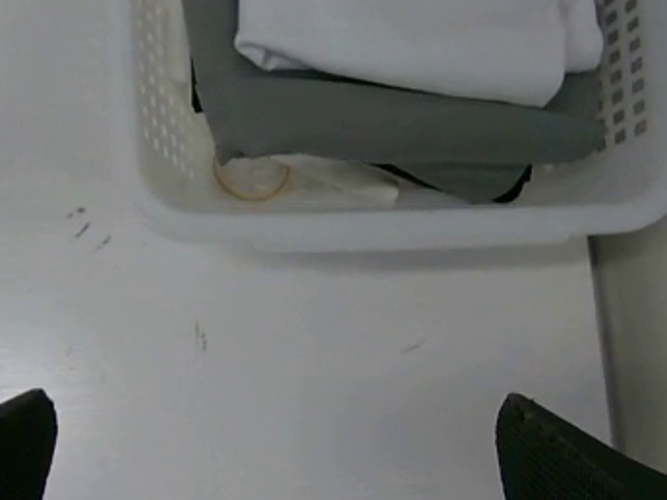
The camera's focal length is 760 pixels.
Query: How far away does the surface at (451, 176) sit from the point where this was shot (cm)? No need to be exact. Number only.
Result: 40
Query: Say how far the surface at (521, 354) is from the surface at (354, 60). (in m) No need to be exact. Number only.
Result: 0.20
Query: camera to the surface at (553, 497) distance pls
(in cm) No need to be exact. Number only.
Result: 11
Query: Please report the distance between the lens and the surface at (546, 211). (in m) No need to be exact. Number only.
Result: 0.35
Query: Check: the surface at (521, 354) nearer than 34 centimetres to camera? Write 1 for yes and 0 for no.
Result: 0
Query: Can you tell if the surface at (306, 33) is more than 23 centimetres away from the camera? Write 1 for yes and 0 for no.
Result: 1
